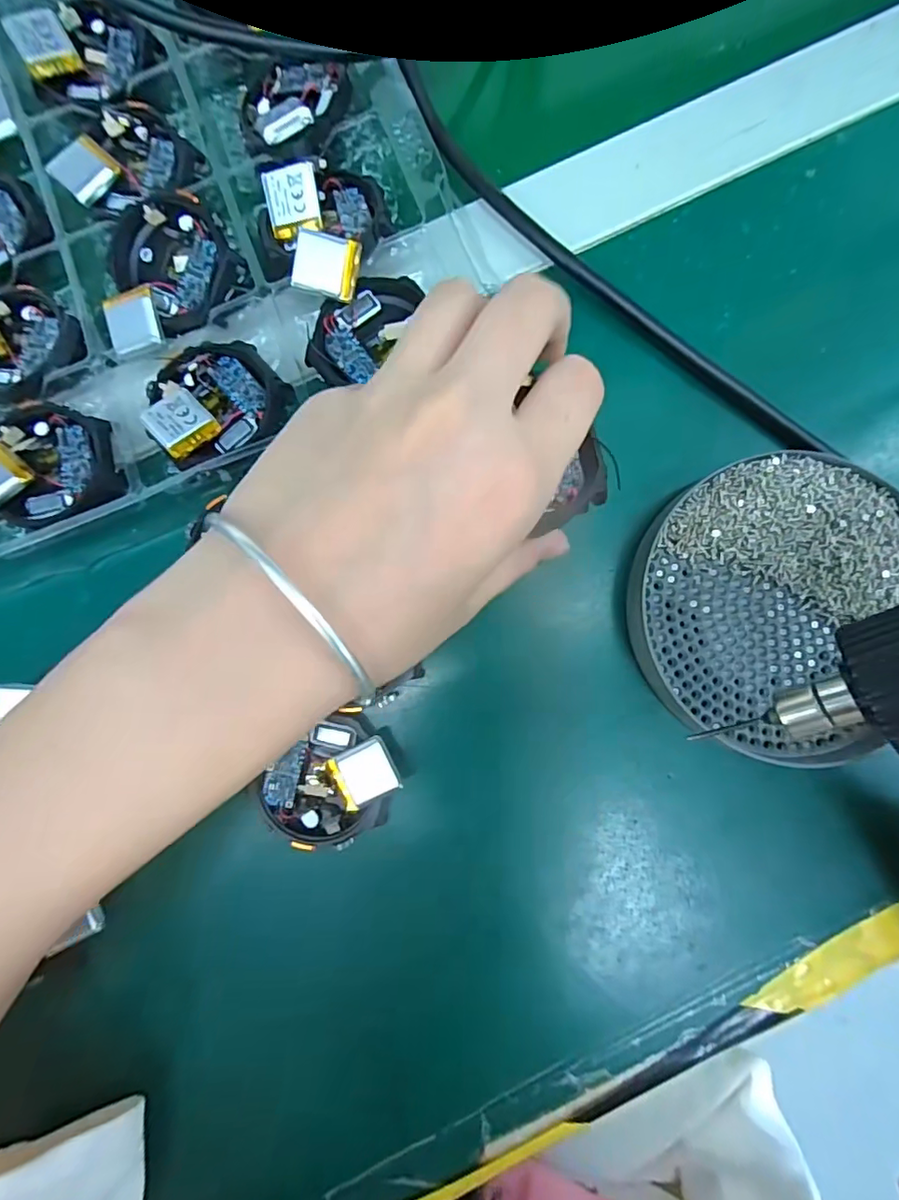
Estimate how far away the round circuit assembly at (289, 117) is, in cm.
21.4
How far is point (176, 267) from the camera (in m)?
0.202
